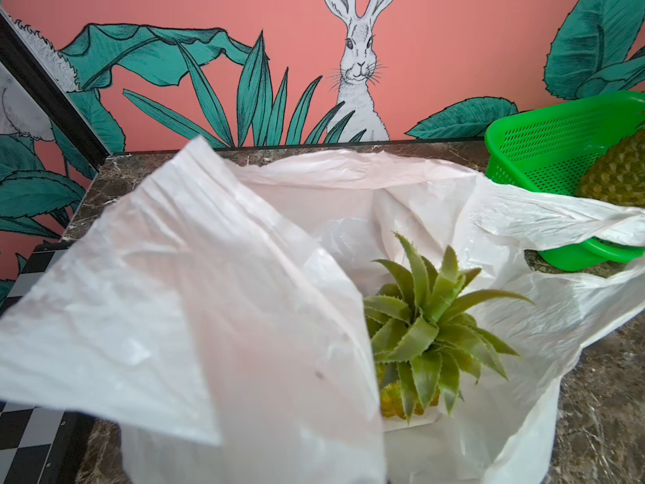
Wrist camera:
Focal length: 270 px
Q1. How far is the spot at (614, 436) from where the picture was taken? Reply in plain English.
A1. The distance from the camera to the spot at (614, 436) comes out to 29.3 cm.

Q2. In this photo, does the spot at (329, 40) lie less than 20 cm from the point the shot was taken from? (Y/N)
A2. N

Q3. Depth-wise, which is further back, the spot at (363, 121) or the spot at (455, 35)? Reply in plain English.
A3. Between the spot at (455, 35) and the spot at (363, 121), the one that lies farther from the camera is the spot at (363, 121).

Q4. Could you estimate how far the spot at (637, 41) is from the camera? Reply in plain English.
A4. The camera depth at the spot at (637, 41) is 46.5 cm.

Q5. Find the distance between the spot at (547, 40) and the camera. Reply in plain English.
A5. From where the picture was taken, the spot at (547, 40) is about 46.0 cm away.

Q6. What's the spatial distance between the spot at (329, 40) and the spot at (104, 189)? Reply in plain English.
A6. The real-world distance between the spot at (329, 40) and the spot at (104, 189) is approximately 46.6 cm.

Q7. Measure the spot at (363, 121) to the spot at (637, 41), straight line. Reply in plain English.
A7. Measured point to point, the spot at (363, 121) and the spot at (637, 41) are 51.2 cm apart.

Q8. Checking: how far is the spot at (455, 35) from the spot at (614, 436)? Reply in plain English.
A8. Going straight from the spot at (455, 35) to the spot at (614, 436) covers 56.4 cm.

